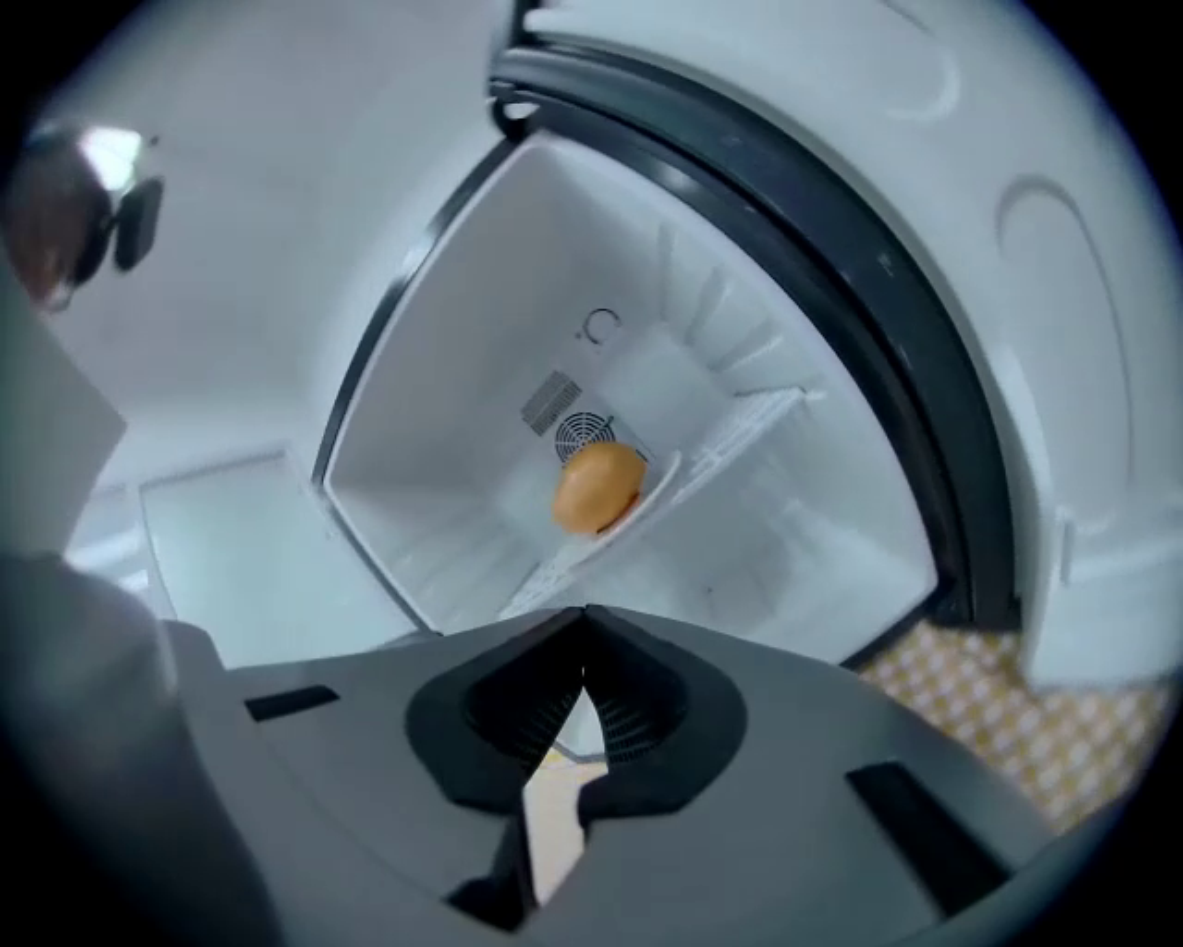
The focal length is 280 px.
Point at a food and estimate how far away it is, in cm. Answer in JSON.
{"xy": [597, 491], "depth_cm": 22.8}
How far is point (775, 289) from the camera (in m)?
0.113
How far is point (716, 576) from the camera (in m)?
0.350
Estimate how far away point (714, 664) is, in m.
0.062
